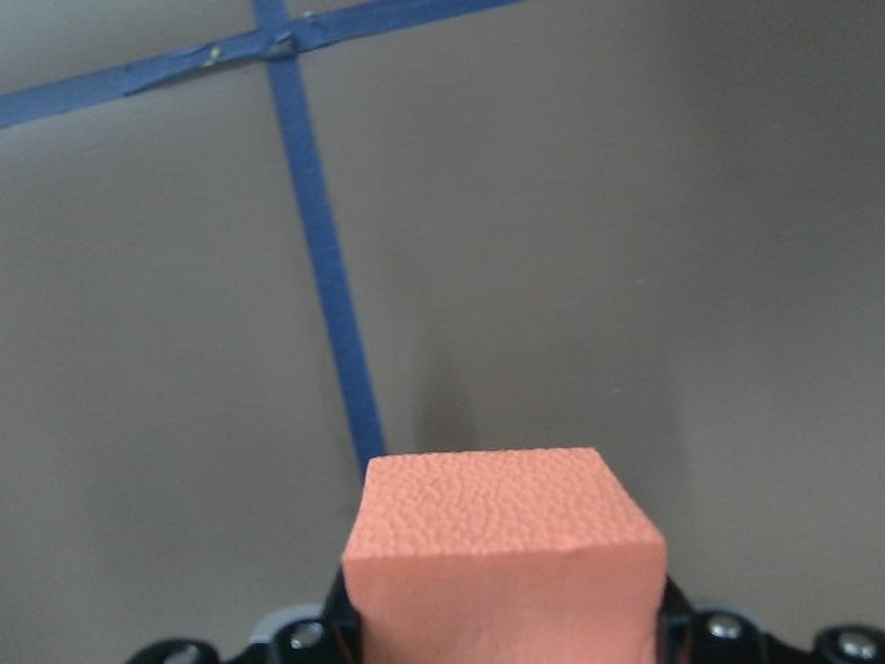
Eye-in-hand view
Give me the in-plane correction for aiming the gripper at the orange block located at x=487, y=556. Measure in cm.
0.4 centimetres left / 2.2 centimetres up
